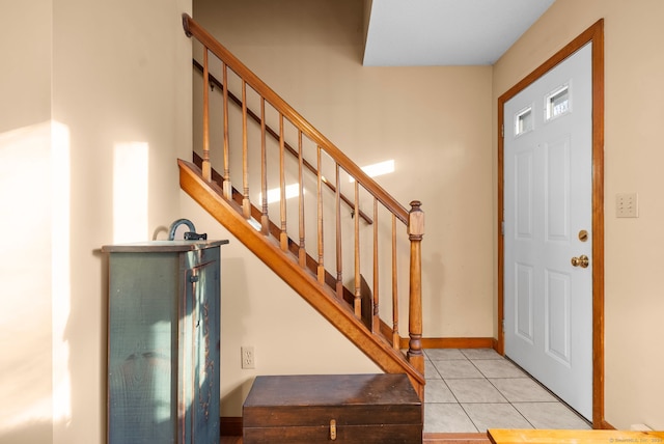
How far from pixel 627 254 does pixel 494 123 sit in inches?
69.9

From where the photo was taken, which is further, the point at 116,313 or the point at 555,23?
the point at 555,23

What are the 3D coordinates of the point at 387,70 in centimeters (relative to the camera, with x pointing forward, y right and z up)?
(318, 50, 136)

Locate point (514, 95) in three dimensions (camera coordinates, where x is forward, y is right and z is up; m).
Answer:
(2.86, 1.47, 1.01)

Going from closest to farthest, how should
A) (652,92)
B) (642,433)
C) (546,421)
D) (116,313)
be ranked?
(642,433)
(116,313)
(652,92)
(546,421)

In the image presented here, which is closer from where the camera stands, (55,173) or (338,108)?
(55,173)

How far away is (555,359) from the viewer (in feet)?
7.57

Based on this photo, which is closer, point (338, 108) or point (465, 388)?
point (465, 388)

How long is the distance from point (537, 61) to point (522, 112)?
1.21 ft

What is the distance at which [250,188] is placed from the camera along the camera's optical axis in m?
3.09

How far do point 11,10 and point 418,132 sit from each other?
9.07 ft

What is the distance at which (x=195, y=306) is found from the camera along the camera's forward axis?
1371mm

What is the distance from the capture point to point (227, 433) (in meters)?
1.90

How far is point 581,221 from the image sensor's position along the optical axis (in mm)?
2057

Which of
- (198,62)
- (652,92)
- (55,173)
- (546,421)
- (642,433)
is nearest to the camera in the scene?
(642,433)

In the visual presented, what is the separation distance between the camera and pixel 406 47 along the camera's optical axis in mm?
2838

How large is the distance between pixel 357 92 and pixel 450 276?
6.09 feet

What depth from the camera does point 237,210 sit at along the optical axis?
6.14 feet

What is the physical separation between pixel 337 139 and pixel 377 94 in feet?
1.76

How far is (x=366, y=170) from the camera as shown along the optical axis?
317 cm

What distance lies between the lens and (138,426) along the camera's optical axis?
50.2 inches

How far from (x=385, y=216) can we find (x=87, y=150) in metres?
2.34

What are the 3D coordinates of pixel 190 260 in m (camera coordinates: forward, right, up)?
(1.33, -0.53, -0.15)
